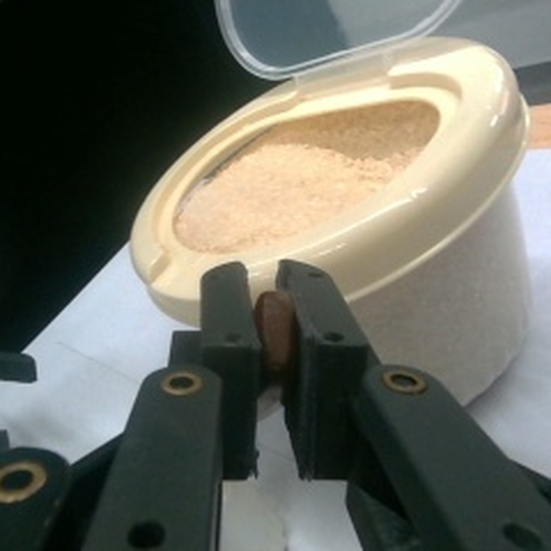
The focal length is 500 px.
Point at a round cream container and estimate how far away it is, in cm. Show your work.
Location: (391, 122)
Edge pixels: (195, 143), (522, 238)
Apparent size = sqrt((522 - 195)**2 + (238 - 143)**2) = 341 px
Physical size ~ 19.3 cm
Depth = focal length * physical size / apparent size = 500 * 19.3 / 341 = 28.3 cm
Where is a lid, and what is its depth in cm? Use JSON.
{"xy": [288, 35], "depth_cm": 29.8}
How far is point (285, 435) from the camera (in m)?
0.31
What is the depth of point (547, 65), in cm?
162.1
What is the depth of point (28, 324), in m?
1.25
